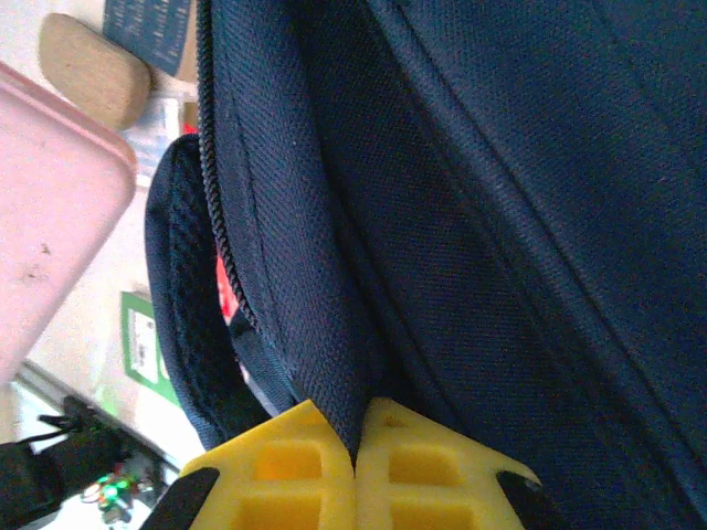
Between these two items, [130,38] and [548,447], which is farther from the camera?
[130,38]

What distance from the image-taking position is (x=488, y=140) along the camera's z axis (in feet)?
0.286

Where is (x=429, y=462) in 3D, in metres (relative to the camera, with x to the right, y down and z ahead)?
(0.013, 0.033, 0.072)

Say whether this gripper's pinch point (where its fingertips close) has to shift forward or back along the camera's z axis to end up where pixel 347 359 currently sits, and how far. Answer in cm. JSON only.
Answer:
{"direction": "back", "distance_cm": 2.1}

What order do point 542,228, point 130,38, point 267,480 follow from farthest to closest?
point 130,38, point 542,228, point 267,480

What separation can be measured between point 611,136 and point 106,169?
169 millimetres

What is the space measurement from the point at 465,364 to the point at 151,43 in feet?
1.156

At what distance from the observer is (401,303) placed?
3.89 inches

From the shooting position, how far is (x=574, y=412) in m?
0.096

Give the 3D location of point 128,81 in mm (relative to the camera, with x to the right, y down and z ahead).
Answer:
(-170, -140, 329)

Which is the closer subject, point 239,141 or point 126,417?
point 239,141

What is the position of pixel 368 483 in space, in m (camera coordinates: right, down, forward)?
(0.003, 0.031, 0.061)

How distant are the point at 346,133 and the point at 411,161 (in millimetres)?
16

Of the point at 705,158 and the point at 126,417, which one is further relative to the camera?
the point at 126,417

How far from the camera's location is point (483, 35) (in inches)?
3.45

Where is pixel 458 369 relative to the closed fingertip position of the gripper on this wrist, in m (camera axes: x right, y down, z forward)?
(0.023, -0.010, 0.005)

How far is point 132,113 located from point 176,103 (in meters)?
0.037

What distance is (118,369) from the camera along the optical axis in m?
0.474

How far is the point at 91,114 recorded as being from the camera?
1.159 feet

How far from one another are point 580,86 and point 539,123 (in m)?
0.012

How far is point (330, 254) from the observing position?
0.073 metres

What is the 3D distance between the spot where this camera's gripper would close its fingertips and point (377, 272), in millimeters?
33

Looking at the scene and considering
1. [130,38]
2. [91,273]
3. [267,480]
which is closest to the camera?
[267,480]

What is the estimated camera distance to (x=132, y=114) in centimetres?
34.2

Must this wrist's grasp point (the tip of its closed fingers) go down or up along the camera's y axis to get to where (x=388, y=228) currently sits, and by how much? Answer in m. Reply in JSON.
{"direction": "up", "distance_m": 0.042}

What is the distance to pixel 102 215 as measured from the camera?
0.572 ft

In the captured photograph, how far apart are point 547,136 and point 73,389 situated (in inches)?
25.13
